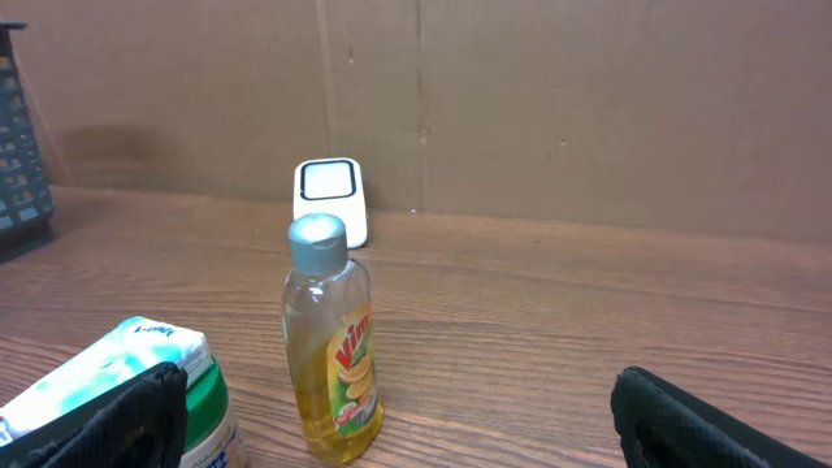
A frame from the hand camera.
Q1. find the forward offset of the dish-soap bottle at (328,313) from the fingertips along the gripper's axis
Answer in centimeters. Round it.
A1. 12 centimeters

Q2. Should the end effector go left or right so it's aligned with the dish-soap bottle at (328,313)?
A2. left

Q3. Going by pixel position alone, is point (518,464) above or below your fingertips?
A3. below

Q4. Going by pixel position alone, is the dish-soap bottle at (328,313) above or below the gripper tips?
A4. above

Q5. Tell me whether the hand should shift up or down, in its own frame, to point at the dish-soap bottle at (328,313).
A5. down

